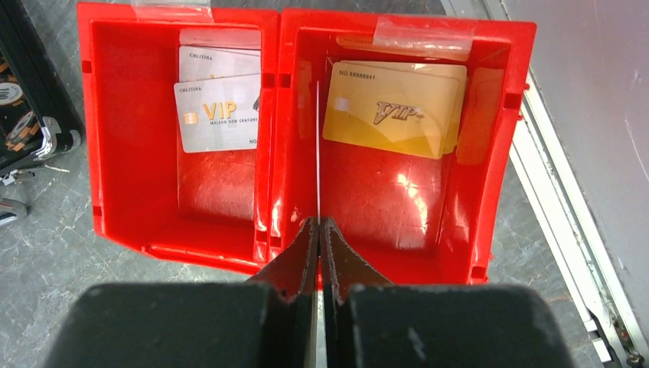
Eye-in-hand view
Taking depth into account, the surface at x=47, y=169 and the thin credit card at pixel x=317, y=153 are 270 mm apart.
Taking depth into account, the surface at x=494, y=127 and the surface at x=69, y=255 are 392 mm apart.
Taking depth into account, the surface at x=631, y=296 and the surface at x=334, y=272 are 306 mm apart.
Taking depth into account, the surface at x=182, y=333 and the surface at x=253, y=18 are 173 mm apart.
